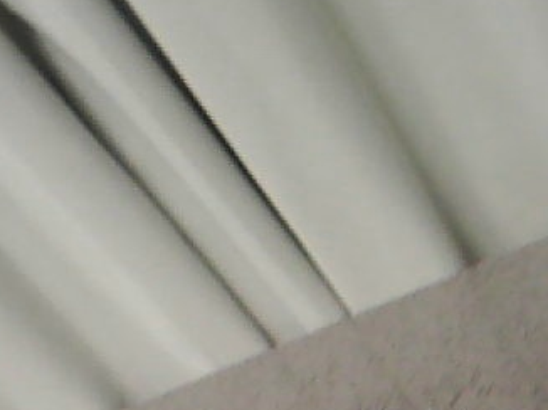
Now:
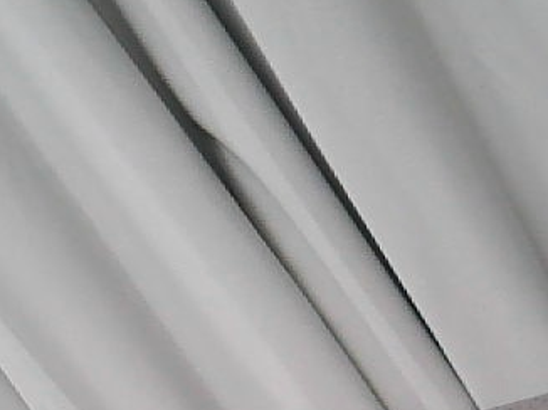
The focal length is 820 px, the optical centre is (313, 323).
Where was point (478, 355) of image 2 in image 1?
[341, 256]
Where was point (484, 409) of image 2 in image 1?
[356, 312]
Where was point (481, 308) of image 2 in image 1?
[339, 205]
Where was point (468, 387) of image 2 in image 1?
[336, 290]
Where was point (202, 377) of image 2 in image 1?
[53, 309]
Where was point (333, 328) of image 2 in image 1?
[186, 242]
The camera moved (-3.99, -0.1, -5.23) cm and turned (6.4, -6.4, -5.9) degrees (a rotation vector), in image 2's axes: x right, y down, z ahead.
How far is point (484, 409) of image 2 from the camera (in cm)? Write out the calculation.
Same point in image 1: (356, 312)
Lens distortion: small
With the camera's turn undone = (356, 312) rotated by (-6.4, 6.4, 5.9) degrees = (445, 414)
Parallax in x = 445 - 484 = -39 px
Pixels from centre = 445 - 313 = 132 px
Depth = (focal length * move right - pixels from centre * move ahead) / parallax = (820 * (-3.99) - 132 * (-5.23)) / (-39) = (-3271.8 - (-690.36)) / (-39) = -2581.44 / (-39) = 66.2 cm
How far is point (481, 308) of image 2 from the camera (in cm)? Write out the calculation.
Same point in image 1: (339, 205)
Lens distortion: small
With the camera's turn undone = (339, 205) rotated by (-6.4, 6.4, 5.9) degrees = (438, 305)
Parallax in x = 438 - 481 = -43 px
Pixels from centre = 438 - 313 = 125 px
Depth = (focal length * move right - pixels from centre * move ahead) / parallax = (820 * (-3.99) - 125 * (-5.23)) / (-43) = (-3271.8 - (-653.75)) / (-43) = -2618.05 / (-43) = 60.9 cm
